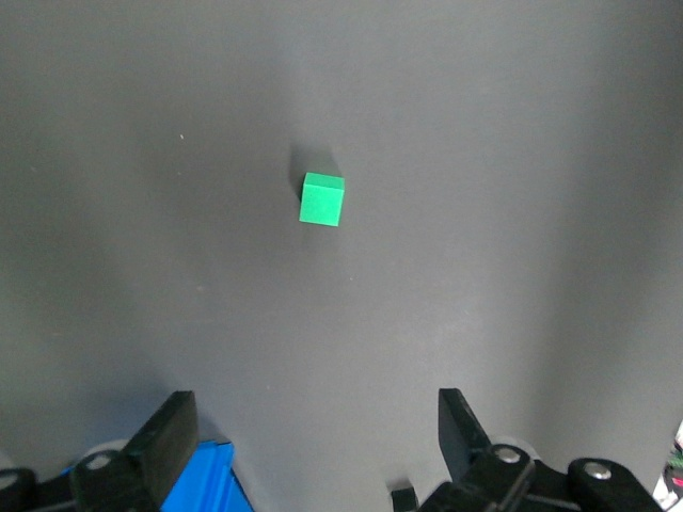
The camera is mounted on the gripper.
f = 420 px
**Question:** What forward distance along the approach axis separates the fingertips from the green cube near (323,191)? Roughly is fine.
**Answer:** 20 cm more.

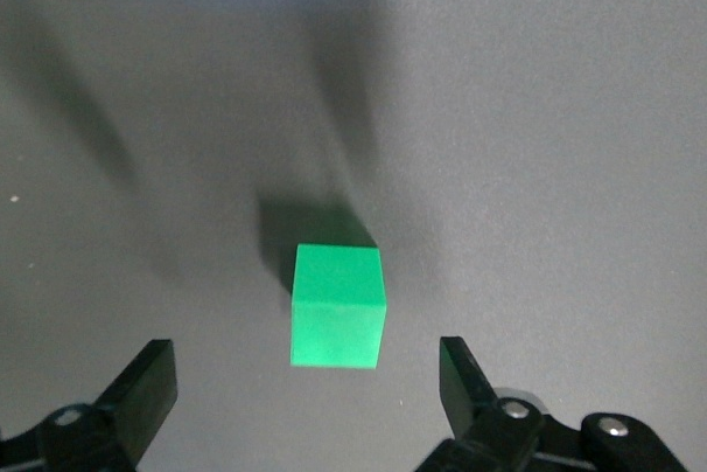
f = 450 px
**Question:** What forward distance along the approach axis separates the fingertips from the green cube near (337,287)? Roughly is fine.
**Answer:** 1 cm more.

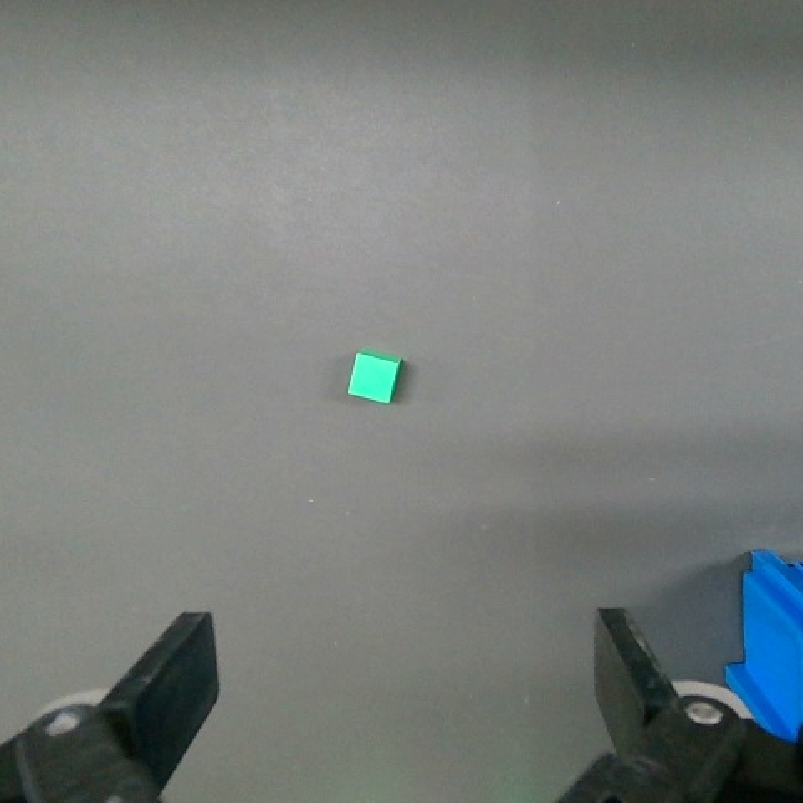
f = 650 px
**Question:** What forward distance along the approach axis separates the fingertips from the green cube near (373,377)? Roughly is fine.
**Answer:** 38 cm more.

